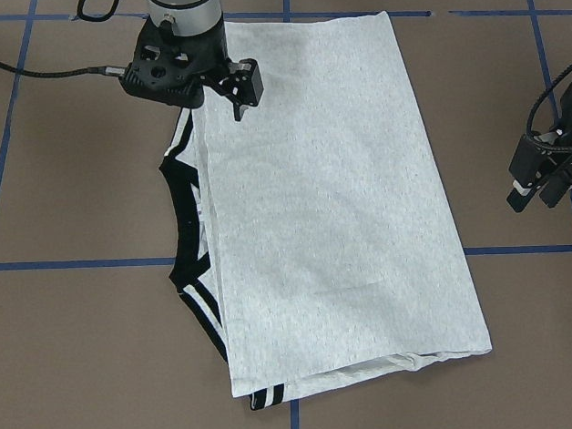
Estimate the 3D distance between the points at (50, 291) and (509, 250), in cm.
60.4
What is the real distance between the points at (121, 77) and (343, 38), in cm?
41.9
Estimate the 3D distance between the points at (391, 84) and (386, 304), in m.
0.335
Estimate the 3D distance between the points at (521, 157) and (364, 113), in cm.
33.4
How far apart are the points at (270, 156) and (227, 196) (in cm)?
8.4
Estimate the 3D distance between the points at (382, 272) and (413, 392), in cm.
15.1
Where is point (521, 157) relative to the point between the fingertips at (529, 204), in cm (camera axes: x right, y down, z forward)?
-3.1, -5.1, -7.3
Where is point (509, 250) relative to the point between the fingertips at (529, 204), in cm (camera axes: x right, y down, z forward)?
1.8, 6.9, 14.6
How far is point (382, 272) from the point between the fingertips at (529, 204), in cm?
21.7
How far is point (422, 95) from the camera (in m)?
0.950
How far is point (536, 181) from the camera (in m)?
0.650
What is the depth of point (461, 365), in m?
0.783
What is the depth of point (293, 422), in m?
0.750
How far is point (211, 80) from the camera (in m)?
0.736
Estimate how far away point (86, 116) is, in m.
0.910
